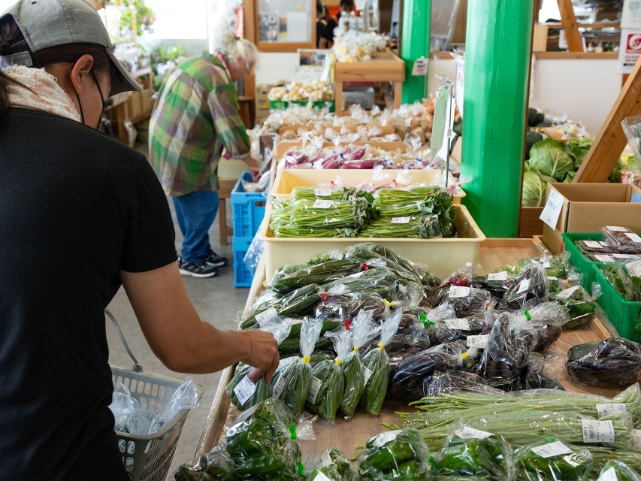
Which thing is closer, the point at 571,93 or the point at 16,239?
the point at 16,239

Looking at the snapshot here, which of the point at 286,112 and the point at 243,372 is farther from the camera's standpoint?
the point at 286,112

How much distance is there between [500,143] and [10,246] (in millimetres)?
2185

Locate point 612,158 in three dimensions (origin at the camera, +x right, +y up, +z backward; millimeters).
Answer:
(1377, 388, -2950)

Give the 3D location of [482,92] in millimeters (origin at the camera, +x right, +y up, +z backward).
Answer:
(696, 633, -2690)

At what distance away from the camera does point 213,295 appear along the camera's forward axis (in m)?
4.67

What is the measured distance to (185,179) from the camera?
4606mm

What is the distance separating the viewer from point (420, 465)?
1.14 metres

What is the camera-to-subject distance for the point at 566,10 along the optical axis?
20.6ft

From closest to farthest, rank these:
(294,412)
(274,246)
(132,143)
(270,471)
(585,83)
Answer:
(270,471), (294,412), (274,246), (585,83), (132,143)

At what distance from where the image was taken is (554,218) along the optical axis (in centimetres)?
257

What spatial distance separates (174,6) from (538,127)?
9687 mm

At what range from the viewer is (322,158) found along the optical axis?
12.0 feet

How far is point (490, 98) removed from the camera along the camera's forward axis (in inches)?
105

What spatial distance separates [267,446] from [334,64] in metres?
4.48

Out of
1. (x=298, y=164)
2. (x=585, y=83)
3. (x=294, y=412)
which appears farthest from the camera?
(x=585, y=83)

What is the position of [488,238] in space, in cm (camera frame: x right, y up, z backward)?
(76, 1, -282)

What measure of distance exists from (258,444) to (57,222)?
59cm

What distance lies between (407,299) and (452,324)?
0.22 m

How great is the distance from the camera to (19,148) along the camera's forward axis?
3.35 feet

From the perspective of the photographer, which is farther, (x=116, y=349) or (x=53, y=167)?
(x=116, y=349)

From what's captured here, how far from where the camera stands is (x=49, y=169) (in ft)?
3.33

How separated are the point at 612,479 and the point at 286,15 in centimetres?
859
